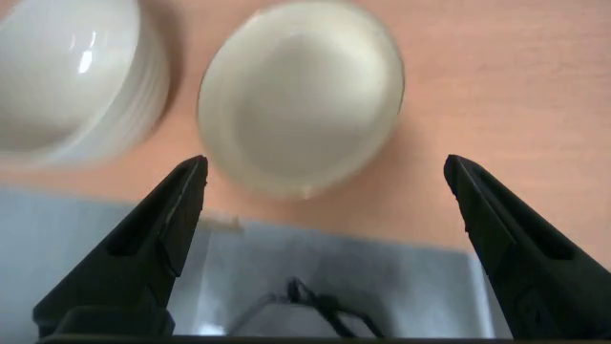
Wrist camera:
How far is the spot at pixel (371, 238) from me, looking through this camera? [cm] 19.9 cm
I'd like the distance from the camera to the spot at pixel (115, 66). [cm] 26.5 cm
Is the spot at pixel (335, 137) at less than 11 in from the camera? yes
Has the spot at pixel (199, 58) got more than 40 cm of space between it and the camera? no
